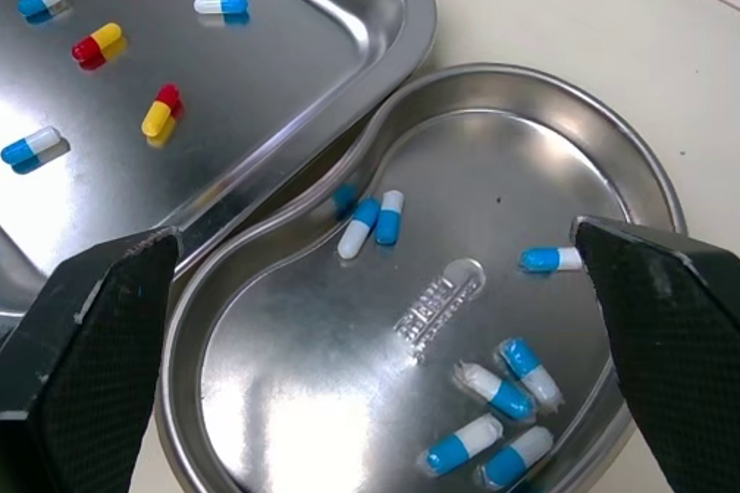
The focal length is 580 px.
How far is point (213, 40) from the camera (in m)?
0.241
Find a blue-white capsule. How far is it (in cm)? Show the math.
Position in the image: (367, 213)
Edge pixels: (344, 258), (373, 199)
Apparent span = √((373 − 344)² + (258 − 199)²) = 66 px
True span ≈ 2.3 cm
Distance = focal length × true span ÷ apparent span = 580 × 2.3 ÷ 66 = 20.2 cm
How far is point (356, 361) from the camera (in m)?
0.175
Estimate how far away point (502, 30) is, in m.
0.235
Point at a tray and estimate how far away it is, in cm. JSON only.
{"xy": [301, 411], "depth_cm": 16.8}
